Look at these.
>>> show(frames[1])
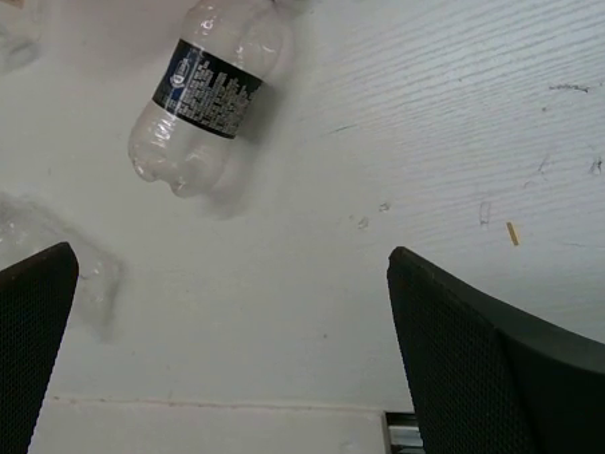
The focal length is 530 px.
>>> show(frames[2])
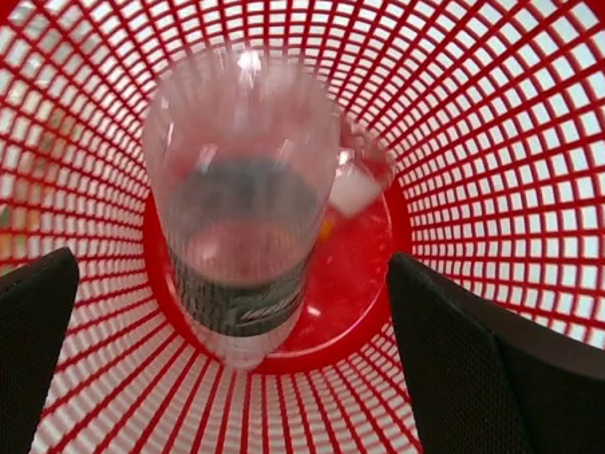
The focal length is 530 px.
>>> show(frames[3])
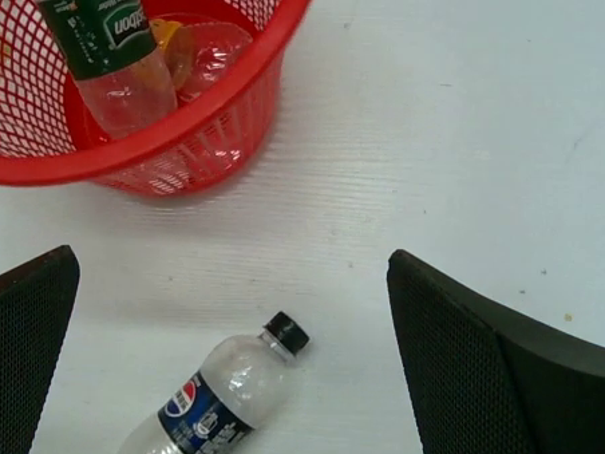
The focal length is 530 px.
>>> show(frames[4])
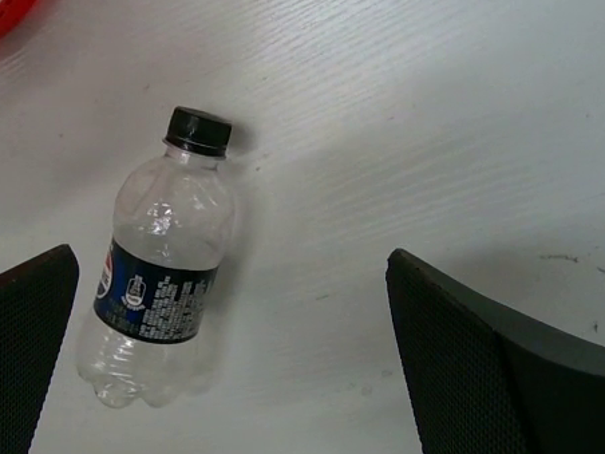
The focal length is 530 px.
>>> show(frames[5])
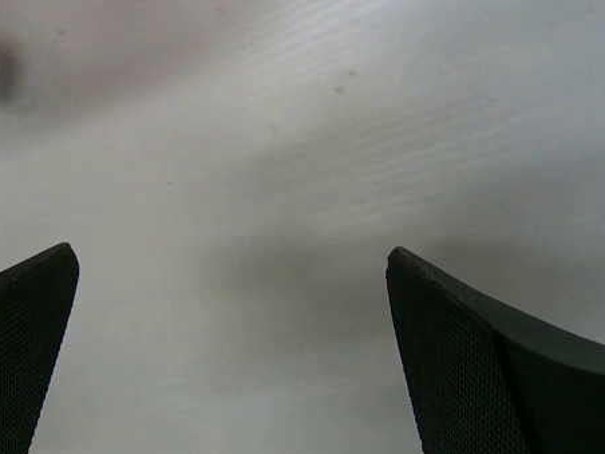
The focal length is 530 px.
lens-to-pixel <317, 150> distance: 8.1 inches.
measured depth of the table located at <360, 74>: 7.6 inches.
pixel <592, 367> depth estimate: 2.9 inches.
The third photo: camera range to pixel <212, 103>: 8.2 inches.
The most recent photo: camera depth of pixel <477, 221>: 7.9 inches.
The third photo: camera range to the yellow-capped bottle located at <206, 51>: 16.5 inches.
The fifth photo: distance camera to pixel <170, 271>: 9.5 inches.
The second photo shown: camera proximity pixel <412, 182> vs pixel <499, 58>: Pixel <499, 58>.
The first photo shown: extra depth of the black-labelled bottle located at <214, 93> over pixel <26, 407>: 6.9 inches.
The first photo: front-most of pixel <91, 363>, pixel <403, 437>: Pixel <403, 437>.
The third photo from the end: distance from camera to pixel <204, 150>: 12.3 inches.
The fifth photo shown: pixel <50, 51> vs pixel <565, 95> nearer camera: Pixel <565, 95>.
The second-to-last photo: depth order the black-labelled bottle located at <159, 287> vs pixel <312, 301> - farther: Pixel <312, 301>.
